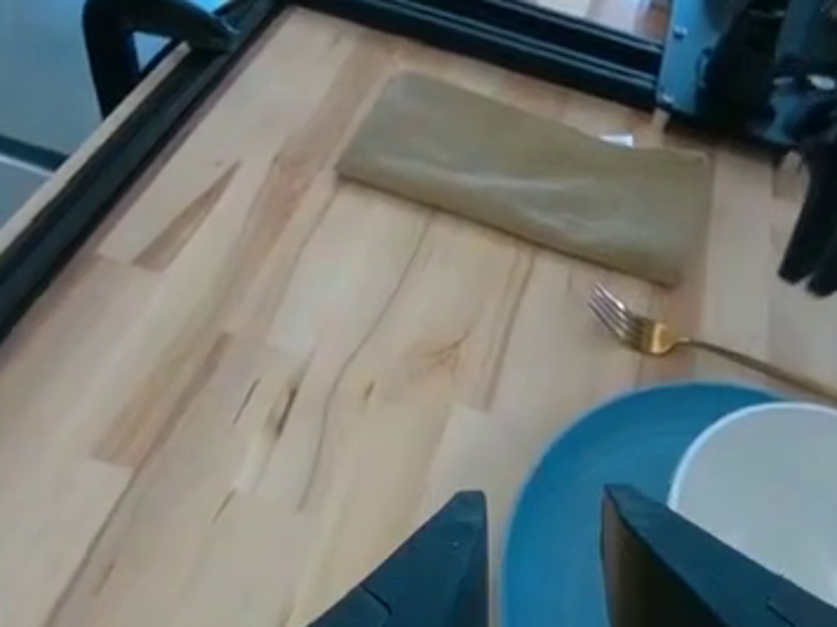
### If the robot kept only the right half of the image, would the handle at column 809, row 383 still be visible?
yes

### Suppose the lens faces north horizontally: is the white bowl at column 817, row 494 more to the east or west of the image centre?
east

